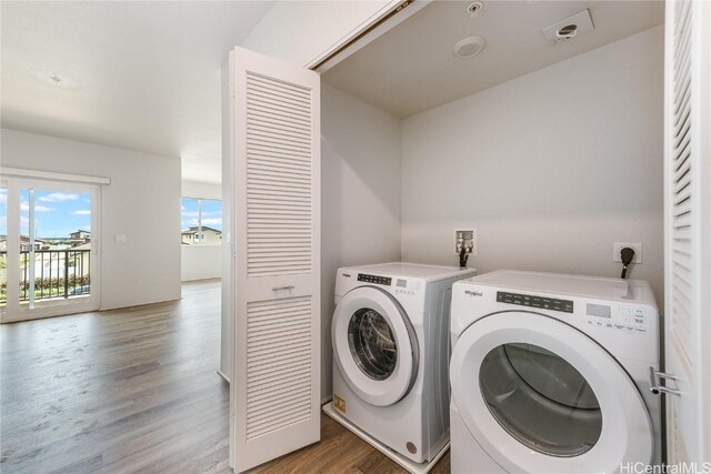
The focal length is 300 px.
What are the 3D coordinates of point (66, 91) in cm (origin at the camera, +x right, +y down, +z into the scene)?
(-261, -131, 266)

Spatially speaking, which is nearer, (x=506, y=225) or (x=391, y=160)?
(x=506, y=225)

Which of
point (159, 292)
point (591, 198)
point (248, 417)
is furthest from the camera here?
point (159, 292)

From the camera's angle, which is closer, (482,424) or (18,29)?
(482,424)

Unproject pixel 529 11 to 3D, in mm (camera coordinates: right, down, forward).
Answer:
(800, -1038, 1358)

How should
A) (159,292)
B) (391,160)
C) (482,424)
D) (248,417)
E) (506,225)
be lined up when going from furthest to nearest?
(159,292) → (391,160) → (506,225) → (248,417) → (482,424)

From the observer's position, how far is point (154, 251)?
473 centimetres

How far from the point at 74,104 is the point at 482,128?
12.5ft

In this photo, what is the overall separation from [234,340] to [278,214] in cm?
61

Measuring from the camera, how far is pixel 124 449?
1.53m

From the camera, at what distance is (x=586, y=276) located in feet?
4.74

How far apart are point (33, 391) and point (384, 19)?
318 centimetres

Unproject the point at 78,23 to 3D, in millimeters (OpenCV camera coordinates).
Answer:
(-1692, -1302, 1803)

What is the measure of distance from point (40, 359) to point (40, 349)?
323mm

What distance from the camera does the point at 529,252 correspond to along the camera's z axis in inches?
72.7

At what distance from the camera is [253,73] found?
1.36 meters

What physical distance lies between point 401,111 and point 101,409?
115 inches

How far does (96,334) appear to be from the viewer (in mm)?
3209

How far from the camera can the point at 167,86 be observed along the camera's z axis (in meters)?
2.57

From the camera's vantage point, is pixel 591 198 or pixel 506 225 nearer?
pixel 591 198

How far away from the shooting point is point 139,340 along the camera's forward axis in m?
3.04

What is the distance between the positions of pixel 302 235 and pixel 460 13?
4.24 feet

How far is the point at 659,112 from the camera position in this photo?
4.71ft
